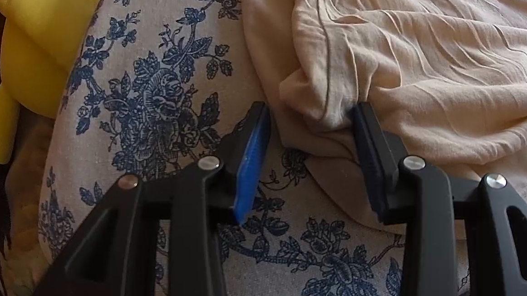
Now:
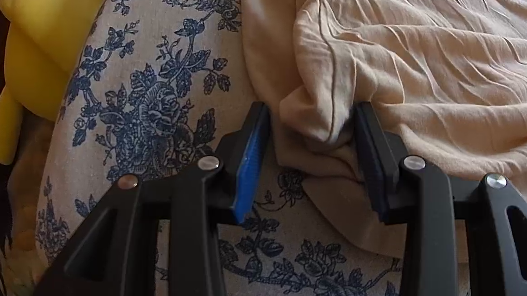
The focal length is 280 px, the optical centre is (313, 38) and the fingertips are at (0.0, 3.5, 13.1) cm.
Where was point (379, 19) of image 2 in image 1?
[374, 6]
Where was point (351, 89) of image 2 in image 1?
[349, 70]
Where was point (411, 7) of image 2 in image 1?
out of view
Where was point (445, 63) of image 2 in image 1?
[437, 47]
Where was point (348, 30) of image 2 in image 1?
[346, 15]
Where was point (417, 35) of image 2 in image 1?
[411, 20]
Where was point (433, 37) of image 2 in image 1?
[425, 22]
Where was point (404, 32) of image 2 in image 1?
[399, 17]
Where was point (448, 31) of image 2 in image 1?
[440, 18]
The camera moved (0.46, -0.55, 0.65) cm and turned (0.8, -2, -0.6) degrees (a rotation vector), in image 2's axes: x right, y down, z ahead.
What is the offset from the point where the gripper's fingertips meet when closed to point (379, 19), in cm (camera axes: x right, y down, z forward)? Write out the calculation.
In image 1: (374, 6)
Lens distortion: small
With the camera's turn undone = (374, 6) rotated by (-0.8, 2, 0.6) degrees = (385, 10)
Parallax in y = 10 - 19 = -9 px, too small to triangulate
Depth by eye ≈ 15.7 cm
Right of the camera = (x - centre x) * depth / focal length = (379 - 313) * 15.7 / 280 = 3.7 cm
Down from the camera = (y - centre y) * depth / focal length = (19 - 38) * 15.7 / 280 = -1.1 cm
Offset = (right, down, depth) - fingertips = (3.7, -1.1, 15.7) - (0.0, 3.5, 13.1) = (3.7, -4.6, 2.6) cm
Between the fingers? no
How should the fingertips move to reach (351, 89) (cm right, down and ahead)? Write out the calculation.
In image 1: (349, 70)
Lens distortion: small
With the camera's turn undone = (349, 70) rotated by (-0.8, 2, 0.6) degrees = (359, 75)
Parallax in y = 75 - 89 = -14 px
Pixels from centre = 75 - 38 = 37 px
Depth = (focal length * move down - pixels from centre * move ahead) / parallax = (280 * (-0.55) - 37 * 0.65) / (-14) = (-154 - 24.05) / (-14) = -178.05 / (-14) = 12.7 cm
Right of the camera = (x - centre x) * depth / focal length = (351 - 313) * 12.7 / 280 = 1.7 cm
Down from the camera = (y - centre y) * depth / focal length = (89 - 38) * 12.7 / 280 = 2.3 cm
Offset = (right, down, depth) - fingertips = (1.7, 2.3, 12.7) - (0.0, 3.5, 13.1) = (1.7, -1.2, -0.4) cm
Between the fingers? maybe
